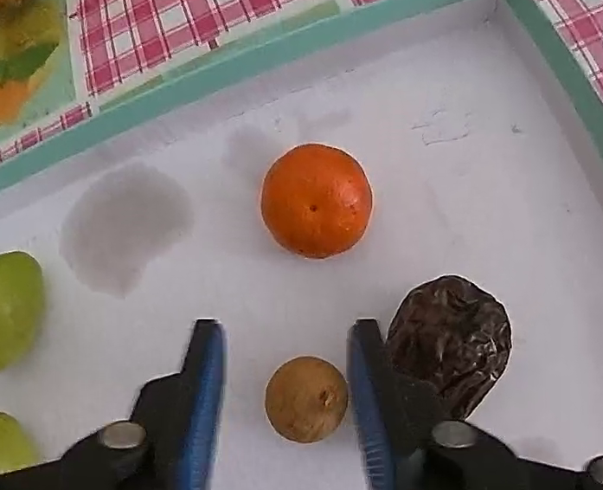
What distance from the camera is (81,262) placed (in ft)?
0.642

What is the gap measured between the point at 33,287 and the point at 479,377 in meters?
0.156

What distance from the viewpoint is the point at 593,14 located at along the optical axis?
18.2cm

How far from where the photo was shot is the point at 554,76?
16.6 cm

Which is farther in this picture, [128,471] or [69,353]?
[69,353]

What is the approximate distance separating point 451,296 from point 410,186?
0.167 feet

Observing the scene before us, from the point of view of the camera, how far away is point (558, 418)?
153 mm

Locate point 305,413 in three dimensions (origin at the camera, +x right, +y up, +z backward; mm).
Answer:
(1, -48, -148)

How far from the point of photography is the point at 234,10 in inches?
8.21

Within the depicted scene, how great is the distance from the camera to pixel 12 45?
0.237 m

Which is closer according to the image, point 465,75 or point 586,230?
point 586,230

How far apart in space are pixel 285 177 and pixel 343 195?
1.9 centimetres

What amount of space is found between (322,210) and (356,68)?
0.070 meters

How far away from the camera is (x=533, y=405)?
15.6cm

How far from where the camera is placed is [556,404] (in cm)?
15.4

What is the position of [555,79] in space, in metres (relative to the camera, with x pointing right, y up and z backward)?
(0.091, 0.057, -0.166)

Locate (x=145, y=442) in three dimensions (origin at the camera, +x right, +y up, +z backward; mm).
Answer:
(-23, -31, -75)

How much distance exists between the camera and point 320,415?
148 mm

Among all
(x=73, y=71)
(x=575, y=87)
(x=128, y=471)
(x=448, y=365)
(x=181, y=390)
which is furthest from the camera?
(x=73, y=71)

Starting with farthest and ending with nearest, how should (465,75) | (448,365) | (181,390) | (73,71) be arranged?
(73,71)
(465,75)
(448,365)
(181,390)

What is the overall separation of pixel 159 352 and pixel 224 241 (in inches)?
1.83

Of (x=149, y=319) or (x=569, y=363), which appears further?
(x=149, y=319)

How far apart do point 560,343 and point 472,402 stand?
4.0 cm
